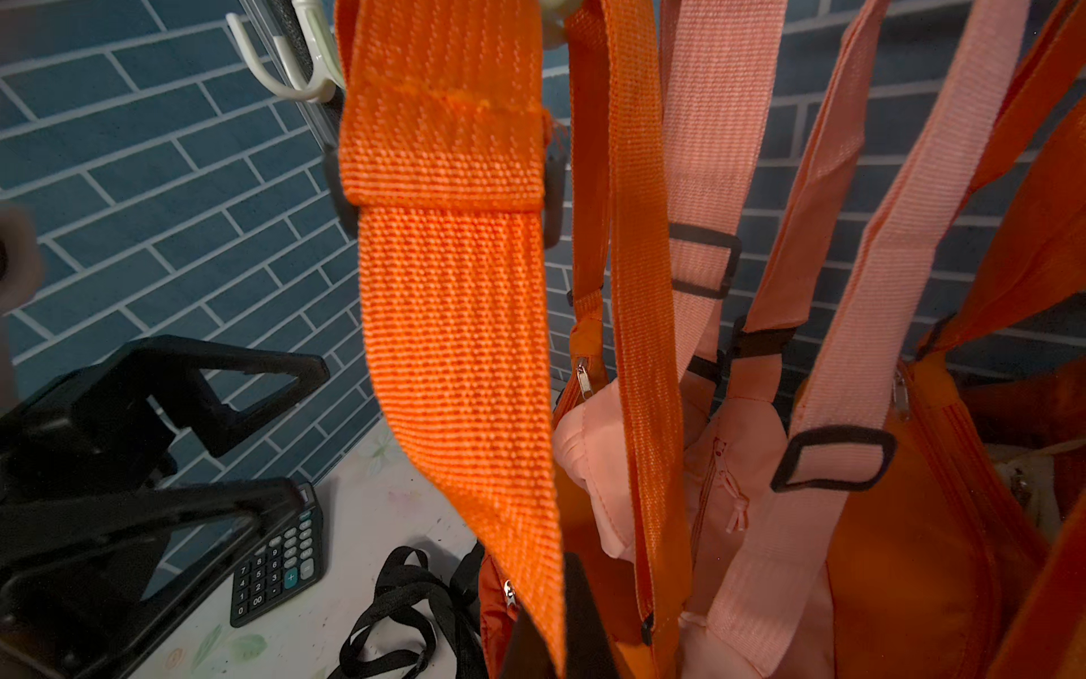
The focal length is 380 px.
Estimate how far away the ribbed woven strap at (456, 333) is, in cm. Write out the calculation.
True size ≈ 3.1 cm
Edge pixels: (365, 338), (546, 330)
Size in the image = √((546 - 365)² + (338 - 330)²) = 181 px
Depth = focal length × true size / size in the image = 380 × 3.1 / 181 = 6.5 cm
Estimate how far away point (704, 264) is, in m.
0.178
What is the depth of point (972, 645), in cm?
22.9
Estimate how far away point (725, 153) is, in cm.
15.5
